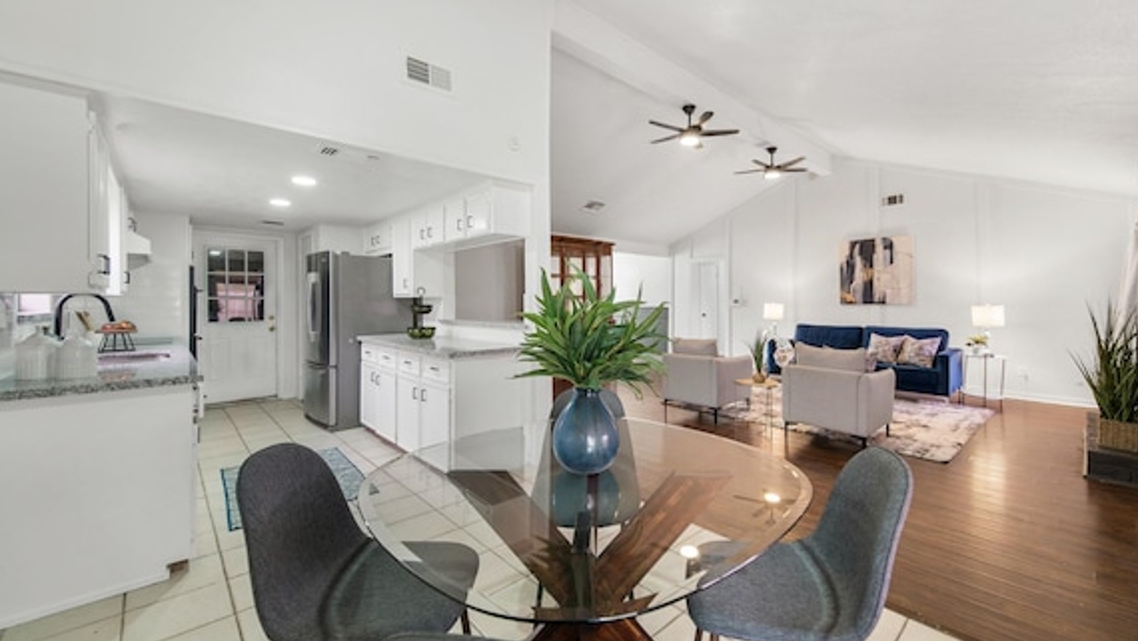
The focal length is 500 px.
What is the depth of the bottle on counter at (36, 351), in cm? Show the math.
Endpoints: (37, 327), (36, 381)
Actual span ~ 22.8 cm
Span in pixels = sqrt((37 - 36)**2 + (381 - 327)**2) = 54 px
Depth = focal length * actual span / span in pixels = 500 * 22.8 / 54 = 211.1 cm
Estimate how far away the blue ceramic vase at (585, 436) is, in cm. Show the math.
Endpoints: (585, 387), (585, 475)
Actual span ~ 28.7 cm
Span in pixels = 475 - 387 = 88 px
Depth = focal length * actual span / span in pixels = 500 * 28.7 / 88 = 163.1 cm
